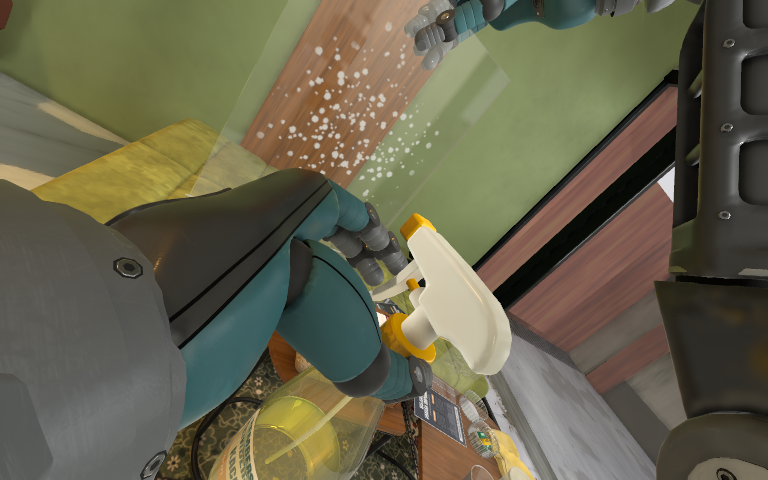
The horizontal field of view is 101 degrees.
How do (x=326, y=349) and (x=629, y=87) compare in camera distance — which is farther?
(x=629, y=87)

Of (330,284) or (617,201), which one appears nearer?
(330,284)

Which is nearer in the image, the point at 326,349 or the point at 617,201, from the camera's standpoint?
the point at 326,349

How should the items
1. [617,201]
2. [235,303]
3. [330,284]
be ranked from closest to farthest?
[235,303] → [330,284] → [617,201]

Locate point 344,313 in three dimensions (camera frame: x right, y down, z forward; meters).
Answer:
(-0.012, 0.021, 0.092)

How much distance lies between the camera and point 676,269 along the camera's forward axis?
197 millimetres

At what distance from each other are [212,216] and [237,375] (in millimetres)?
34

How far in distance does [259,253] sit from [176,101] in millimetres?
2063

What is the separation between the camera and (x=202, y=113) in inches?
67.71

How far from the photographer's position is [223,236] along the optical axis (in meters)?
0.07

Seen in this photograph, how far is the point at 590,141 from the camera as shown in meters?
2.12

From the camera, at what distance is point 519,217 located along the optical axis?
2359mm

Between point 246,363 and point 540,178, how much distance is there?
2.47 m

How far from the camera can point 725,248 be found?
0.17 meters

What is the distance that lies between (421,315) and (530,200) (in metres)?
2.39

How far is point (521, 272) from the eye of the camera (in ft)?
6.94

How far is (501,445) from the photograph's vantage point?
1.02 meters

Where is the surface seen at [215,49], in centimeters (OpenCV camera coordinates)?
(-84.4, -95.5, 158.4)

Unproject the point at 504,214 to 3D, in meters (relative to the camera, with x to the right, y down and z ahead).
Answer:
(0.887, -0.188, 2.327)

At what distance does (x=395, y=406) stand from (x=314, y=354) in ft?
2.60

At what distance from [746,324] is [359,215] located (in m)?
0.21

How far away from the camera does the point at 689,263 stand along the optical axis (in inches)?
7.36

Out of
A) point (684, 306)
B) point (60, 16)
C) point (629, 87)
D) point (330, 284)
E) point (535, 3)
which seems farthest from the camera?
point (629, 87)
